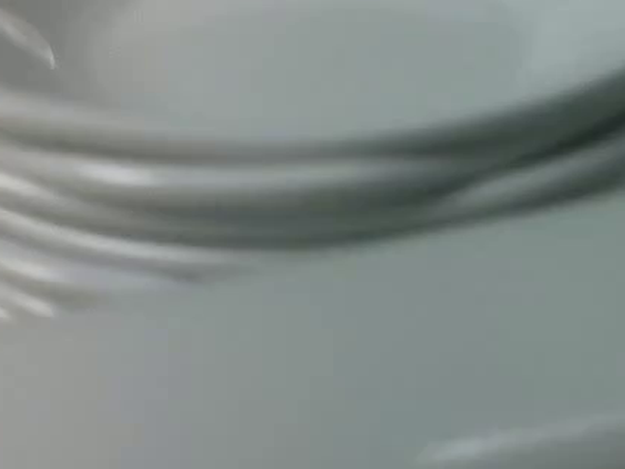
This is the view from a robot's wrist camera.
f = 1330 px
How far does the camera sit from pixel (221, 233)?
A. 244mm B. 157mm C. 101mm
B. 157mm
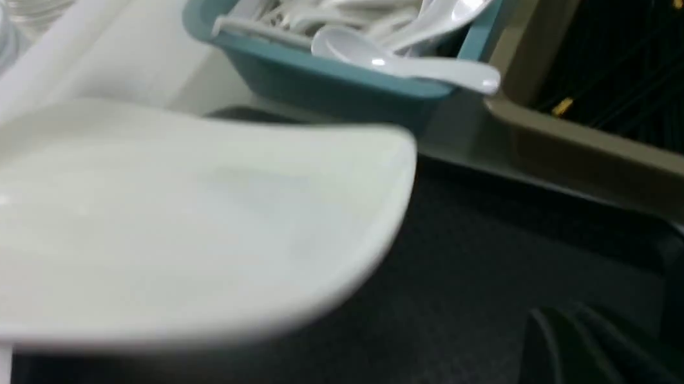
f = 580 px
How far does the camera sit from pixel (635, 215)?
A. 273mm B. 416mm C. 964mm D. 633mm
B. 416mm
